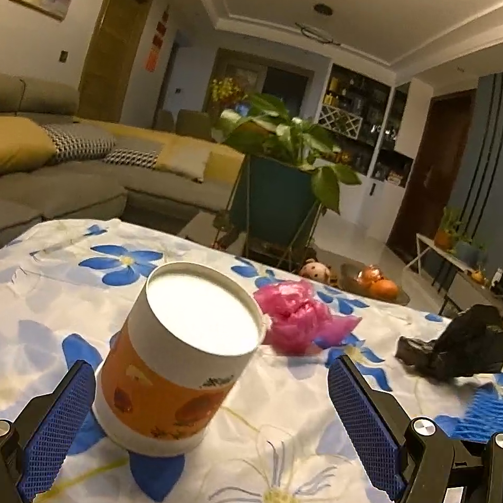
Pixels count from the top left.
<question>What depth would a depth sensor at the camera report for the can at (179, 358)? Use a full sentence.</question>
<answer>In this image, the depth of the can at (179, 358) is roughly 4.5 inches.</answer>
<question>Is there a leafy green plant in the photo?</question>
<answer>Yes, there is a leafy green plant in a dark pot behind the table.</answer>
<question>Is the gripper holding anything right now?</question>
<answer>No, its fingers are open and nothing is held between them.</answer>
<question>Grasp planning: width of the can at (179, 358)? Use a full sentence.</question>
<answer>To grasp the can at (179, 358), the gripper must open about 2.1 inches.</answer>
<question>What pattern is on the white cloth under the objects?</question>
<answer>Blue flowers</answer>
